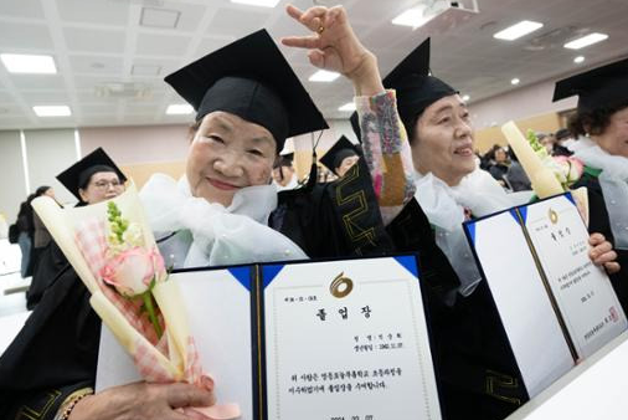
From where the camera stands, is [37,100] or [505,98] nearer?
[37,100]

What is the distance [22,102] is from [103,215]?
914 centimetres

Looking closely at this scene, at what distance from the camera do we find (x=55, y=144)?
10.2 m

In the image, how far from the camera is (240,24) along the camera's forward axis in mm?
5643

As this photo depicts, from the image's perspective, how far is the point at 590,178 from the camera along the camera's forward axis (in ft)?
5.81

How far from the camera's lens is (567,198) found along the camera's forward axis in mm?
1245

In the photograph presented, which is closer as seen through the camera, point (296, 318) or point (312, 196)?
point (296, 318)

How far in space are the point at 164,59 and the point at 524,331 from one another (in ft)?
22.7

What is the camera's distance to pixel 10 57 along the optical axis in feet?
19.7

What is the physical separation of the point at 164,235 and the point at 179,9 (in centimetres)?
485

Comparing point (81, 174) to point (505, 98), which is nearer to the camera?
point (81, 174)

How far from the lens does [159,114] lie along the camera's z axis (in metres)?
9.94

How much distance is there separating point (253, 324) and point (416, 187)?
74cm

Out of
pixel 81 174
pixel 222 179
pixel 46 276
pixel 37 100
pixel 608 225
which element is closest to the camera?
pixel 222 179

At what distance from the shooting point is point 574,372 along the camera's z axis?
767 mm

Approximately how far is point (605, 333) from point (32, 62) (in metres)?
7.76

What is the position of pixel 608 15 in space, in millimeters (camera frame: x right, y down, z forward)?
(5737, -3775, 7337)

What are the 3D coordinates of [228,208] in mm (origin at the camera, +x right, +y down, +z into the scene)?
(-251, -5, 1176)

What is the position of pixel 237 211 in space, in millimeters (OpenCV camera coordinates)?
(-226, 6, 1177)

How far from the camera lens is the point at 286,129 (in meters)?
1.35

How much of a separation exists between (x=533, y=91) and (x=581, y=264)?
1390cm

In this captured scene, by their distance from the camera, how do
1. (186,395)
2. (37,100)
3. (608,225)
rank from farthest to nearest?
1. (37,100)
2. (608,225)
3. (186,395)

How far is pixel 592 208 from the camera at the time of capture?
1.67 metres
